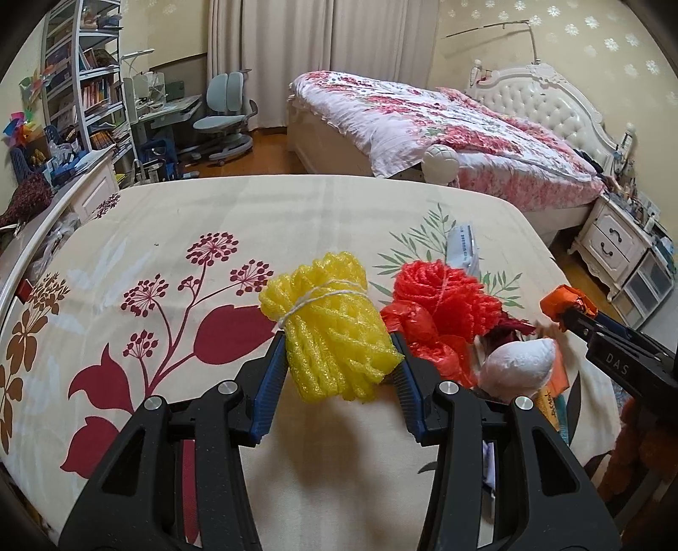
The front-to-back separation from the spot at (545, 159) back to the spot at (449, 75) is 1.555 m.
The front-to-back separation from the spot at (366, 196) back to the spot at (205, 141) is 1.807 m.
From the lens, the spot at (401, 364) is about 0.090 m away.
